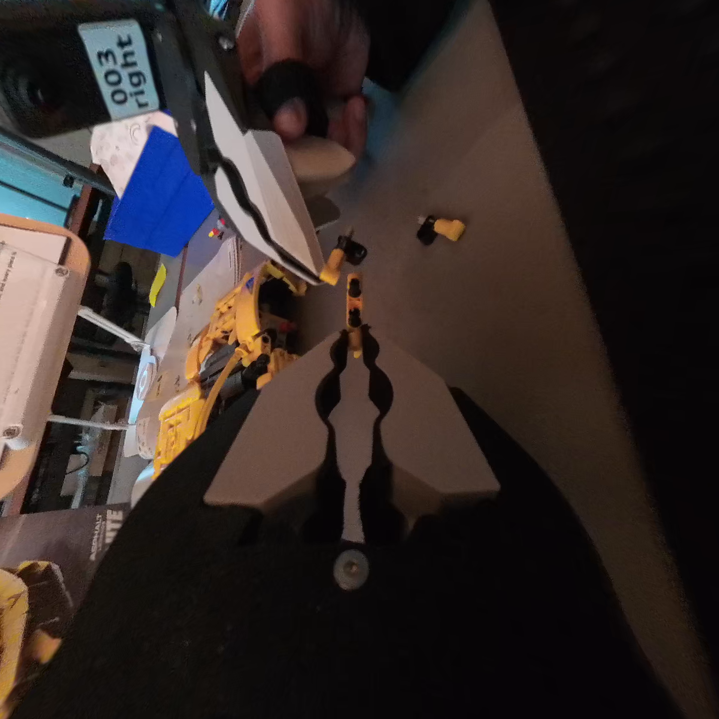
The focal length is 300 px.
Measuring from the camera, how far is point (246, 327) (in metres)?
0.200

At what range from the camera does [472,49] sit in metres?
0.182

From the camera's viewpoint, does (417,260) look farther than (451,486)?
Yes

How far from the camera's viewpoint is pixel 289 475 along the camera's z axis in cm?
6.9

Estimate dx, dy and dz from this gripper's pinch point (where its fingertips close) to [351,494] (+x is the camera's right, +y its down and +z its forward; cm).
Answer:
(-0.5, 9.2, 2.1)

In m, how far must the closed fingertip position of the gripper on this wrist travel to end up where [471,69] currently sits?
0.173

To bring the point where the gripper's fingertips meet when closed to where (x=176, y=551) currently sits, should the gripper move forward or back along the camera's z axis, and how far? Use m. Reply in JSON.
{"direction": "back", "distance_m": 0.097}

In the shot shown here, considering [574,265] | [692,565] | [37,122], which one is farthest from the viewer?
[37,122]

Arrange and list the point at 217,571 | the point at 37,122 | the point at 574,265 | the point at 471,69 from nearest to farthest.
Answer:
the point at 217,571, the point at 574,265, the point at 37,122, the point at 471,69

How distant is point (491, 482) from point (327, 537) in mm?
135

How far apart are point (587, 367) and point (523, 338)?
25 mm

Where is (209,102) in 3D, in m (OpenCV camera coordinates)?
(-0.070, -0.121, 0.142)

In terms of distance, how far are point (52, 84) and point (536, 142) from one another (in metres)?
0.229

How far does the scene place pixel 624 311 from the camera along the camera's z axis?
0.322 feet

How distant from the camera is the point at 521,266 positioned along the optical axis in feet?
0.447

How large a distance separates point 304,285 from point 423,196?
10.8 centimetres

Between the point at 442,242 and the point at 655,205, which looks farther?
the point at 442,242

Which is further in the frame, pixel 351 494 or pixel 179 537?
pixel 351 494

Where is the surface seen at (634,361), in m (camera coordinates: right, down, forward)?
(0.087, 0.001, 0.095)

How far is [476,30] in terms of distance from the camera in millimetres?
183

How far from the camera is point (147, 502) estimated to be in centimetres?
6.3

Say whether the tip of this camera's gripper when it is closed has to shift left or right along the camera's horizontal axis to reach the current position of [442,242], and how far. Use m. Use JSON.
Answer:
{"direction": "right", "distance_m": 0.046}

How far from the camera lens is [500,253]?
0.472 ft

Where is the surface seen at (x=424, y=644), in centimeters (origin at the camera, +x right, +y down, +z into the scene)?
(0.9, 4.0, 4.2)

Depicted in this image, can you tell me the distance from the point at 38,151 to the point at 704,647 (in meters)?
0.930

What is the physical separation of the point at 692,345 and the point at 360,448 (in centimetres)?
14.2

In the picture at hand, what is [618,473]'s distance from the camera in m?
0.101
